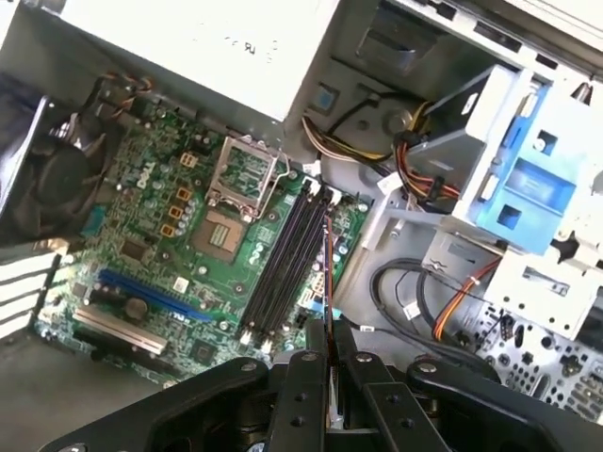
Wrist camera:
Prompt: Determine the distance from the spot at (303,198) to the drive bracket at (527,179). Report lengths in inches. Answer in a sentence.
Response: Going straight from the spot at (303,198) to the drive bracket at (527,179) covers 7.3in.

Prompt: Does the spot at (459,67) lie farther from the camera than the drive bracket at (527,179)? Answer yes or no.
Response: yes

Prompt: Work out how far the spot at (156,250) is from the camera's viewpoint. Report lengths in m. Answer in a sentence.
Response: The range from the camera to the spot at (156,250) is 0.348m.

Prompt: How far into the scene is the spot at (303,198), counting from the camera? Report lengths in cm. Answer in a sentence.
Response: Along the camera's viewing axis, the spot at (303,198) is 34.1cm out.

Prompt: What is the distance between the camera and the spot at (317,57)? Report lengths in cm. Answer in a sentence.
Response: The estimated depth of the spot at (317,57) from the camera is 22.0cm.

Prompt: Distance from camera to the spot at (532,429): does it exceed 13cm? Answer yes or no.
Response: no

